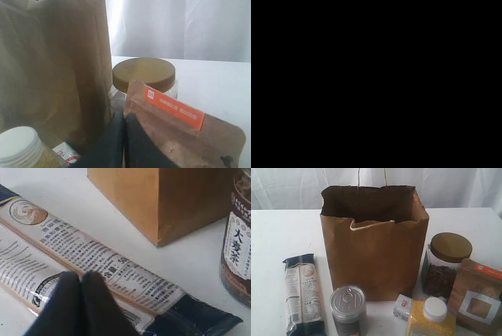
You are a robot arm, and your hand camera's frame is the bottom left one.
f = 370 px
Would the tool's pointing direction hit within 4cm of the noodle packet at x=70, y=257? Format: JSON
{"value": false}
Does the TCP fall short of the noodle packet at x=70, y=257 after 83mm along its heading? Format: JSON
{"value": true}
